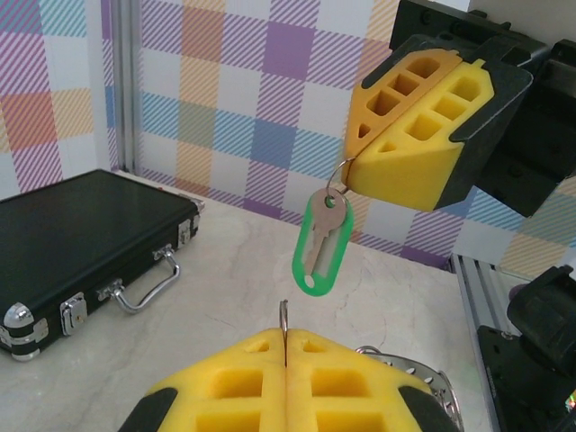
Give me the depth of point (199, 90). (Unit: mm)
Estimated at 726 mm.
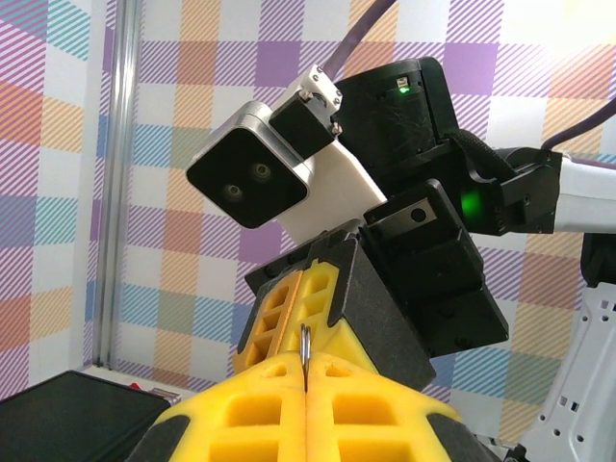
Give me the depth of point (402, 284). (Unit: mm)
Estimated at 166 mm.
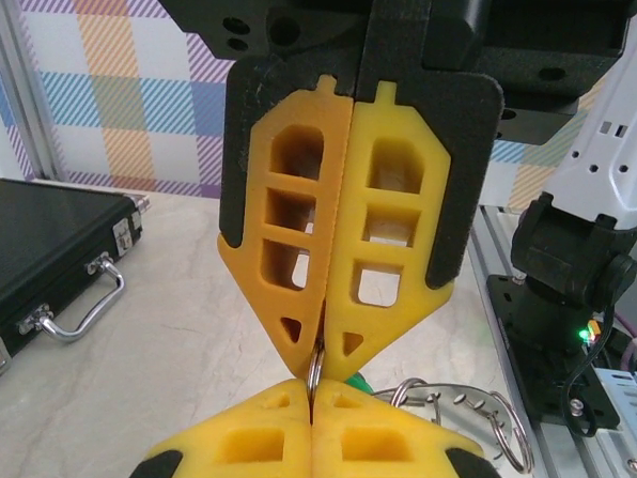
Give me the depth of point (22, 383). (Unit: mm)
Estimated at 345 mm.
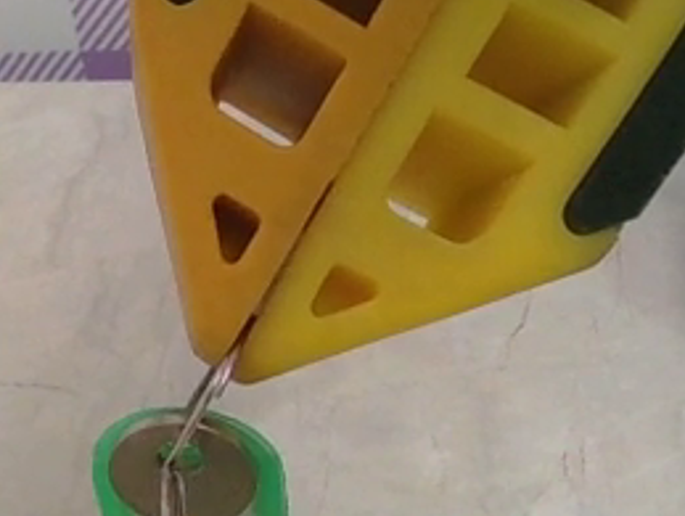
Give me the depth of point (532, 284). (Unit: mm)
Estimated at 105 mm.
